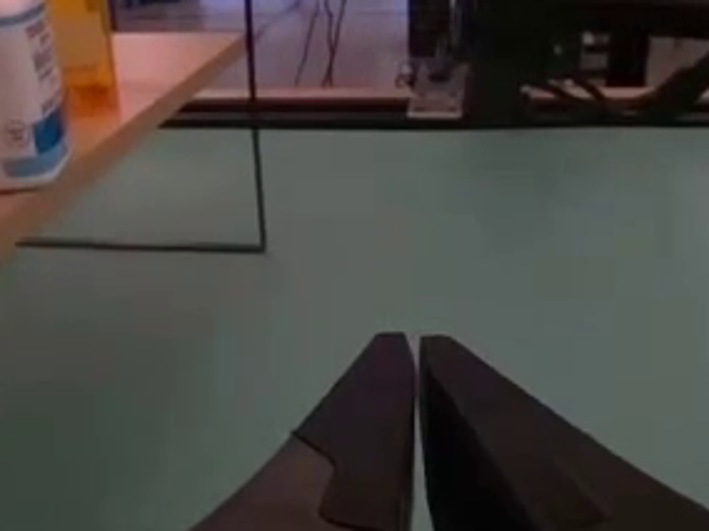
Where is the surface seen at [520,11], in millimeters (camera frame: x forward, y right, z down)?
(699, 145, -223)

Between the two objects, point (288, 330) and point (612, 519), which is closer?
point (612, 519)

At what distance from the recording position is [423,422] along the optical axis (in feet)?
0.32

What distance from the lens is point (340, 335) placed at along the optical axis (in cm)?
45.5

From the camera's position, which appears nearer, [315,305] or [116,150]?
[116,150]

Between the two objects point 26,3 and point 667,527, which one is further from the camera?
point 26,3

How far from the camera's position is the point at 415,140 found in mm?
745

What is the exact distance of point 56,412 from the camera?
0.40 metres

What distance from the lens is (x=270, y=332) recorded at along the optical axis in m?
0.46

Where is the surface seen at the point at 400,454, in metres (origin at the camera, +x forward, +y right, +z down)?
(0.073, 0.004, 0.017)

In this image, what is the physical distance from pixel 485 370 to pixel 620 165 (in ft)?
2.01

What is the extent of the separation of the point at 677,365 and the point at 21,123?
330 millimetres

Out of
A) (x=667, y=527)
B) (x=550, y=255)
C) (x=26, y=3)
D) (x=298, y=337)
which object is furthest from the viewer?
(x=550, y=255)

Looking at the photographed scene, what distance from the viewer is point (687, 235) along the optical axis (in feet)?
1.79

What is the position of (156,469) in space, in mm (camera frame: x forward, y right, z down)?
(360, -88, 90)

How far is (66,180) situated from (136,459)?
144mm

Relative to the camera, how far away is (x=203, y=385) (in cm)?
41.5

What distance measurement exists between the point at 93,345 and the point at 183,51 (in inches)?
6.85

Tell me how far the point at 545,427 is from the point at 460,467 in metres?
0.01

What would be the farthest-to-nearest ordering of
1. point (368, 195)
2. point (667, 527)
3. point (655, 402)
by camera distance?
1. point (368, 195)
2. point (655, 402)
3. point (667, 527)

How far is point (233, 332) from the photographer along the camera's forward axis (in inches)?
18.06

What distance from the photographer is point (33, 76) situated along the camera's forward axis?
9.95 inches

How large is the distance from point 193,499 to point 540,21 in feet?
1.75
